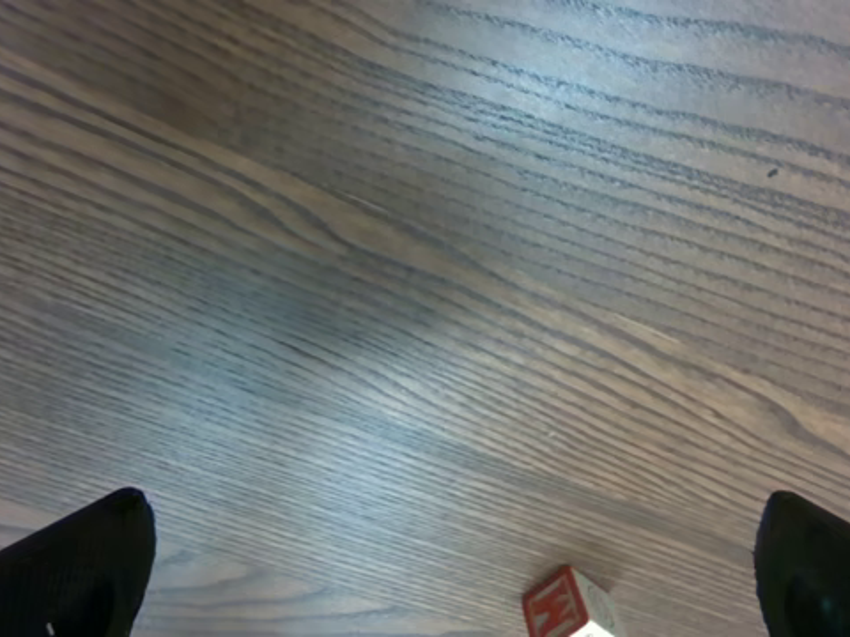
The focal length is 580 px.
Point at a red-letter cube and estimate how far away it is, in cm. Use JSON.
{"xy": [567, 607], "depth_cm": 24.1}
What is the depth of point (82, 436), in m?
0.208
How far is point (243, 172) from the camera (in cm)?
17.6
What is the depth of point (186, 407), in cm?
20.7
